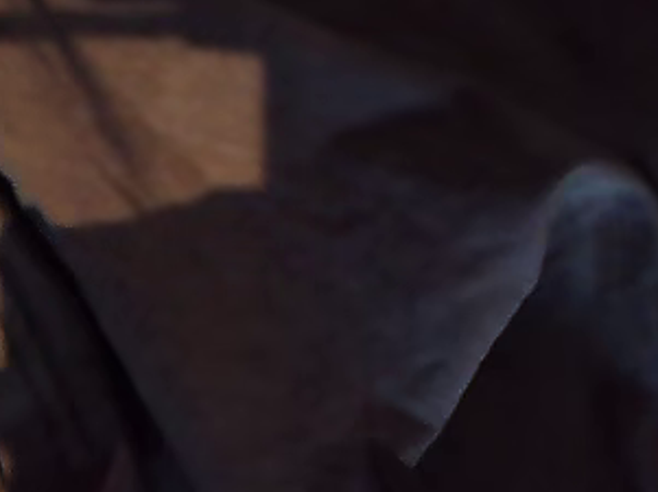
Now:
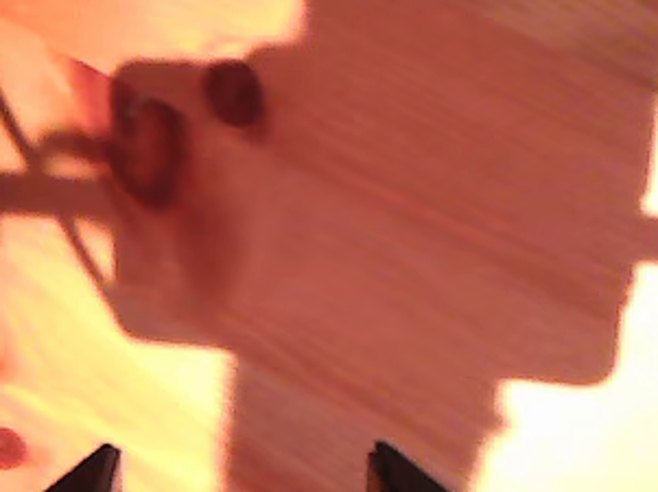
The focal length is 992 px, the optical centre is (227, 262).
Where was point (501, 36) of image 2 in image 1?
out of view
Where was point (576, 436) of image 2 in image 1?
out of view
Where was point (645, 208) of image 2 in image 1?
out of view
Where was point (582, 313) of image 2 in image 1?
out of view
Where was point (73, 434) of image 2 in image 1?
out of view
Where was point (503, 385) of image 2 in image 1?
out of view
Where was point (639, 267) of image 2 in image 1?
out of view
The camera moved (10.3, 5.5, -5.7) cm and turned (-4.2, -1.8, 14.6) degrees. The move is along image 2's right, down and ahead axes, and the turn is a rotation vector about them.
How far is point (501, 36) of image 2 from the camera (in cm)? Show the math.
Same point in image 1: out of view, so can't triangulate
Depth by eye: about 21.1 cm
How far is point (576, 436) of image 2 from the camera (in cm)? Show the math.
Same point in image 1: out of view, so can't triangulate
Depth by eye: about 22.2 cm
